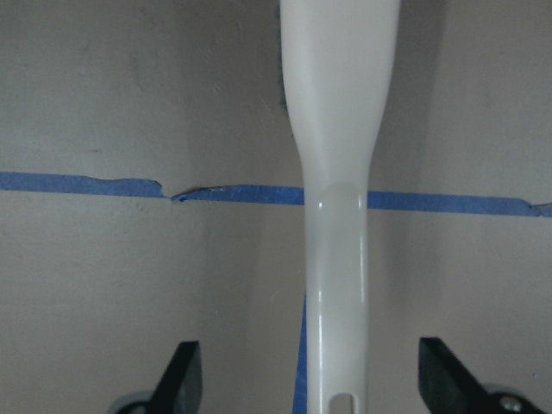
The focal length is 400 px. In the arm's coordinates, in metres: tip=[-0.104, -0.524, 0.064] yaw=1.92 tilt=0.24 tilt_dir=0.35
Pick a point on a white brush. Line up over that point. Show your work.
White brush: at (338, 43)
Spot straight below the gripper: (299, 270)
Offset right in the picture ≈ 0.011 m
Offset up in the picture ≈ 0.115 m
Picture right, in the arm's axes = (cos(yaw), sin(yaw)) = (cos(1.92), sin(1.92)) = (-0.342, 0.940)
Picture up, in the arm's axes = (-sin(yaw), cos(yaw)) = (-0.940, -0.342)
Move = offset right · picture right + offset up · picture up = 0.011 · (-0.342, 0.940) + 0.115 · (-0.940, -0.342) = (-0.112, -0.029) m
Target = tip + move = (-0.104, -0.524) + (-0.112, -0.029) = (-0.216, -0.553) m
Distance to move = √((-0.112)² + (-0.029)²) = 0.116 m
Lined up already (within 0.02 m)? 0.116 ≥ 0.02, so no
